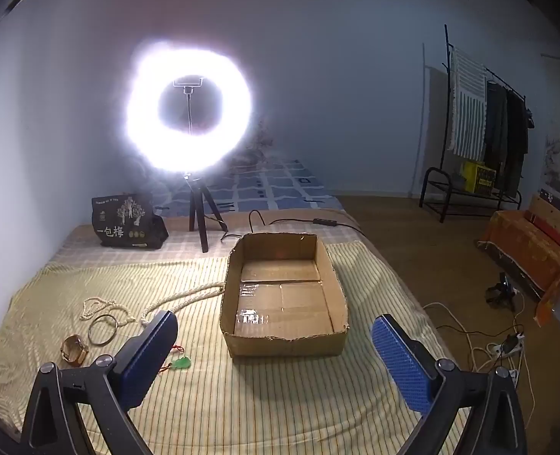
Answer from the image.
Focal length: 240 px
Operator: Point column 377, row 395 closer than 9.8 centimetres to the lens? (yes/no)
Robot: no
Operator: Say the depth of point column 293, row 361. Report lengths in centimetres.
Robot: 29.1 centimetres
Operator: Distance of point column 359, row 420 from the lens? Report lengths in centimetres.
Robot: 20.4 centimetres
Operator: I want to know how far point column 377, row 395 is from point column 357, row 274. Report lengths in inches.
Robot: 10.4 inches
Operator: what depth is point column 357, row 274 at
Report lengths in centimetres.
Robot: 46.5 centimetres
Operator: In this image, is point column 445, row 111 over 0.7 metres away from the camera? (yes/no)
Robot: yes
